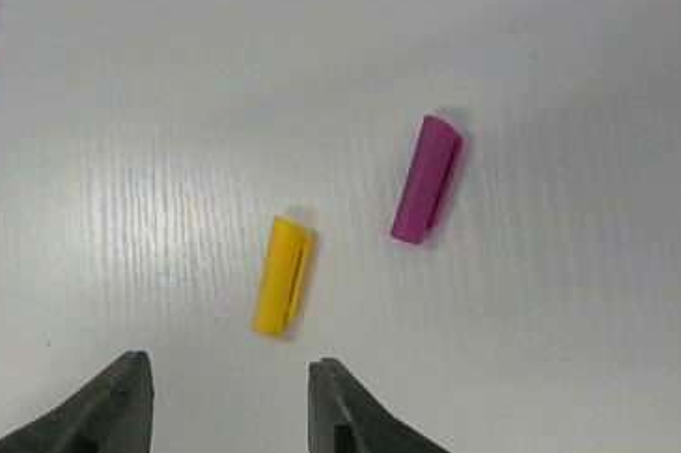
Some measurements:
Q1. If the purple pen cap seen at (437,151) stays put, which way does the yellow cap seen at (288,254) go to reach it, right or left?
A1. Right.

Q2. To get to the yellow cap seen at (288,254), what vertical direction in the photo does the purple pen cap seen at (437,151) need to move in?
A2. Down.

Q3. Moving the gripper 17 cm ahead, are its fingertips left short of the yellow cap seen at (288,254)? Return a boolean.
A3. False

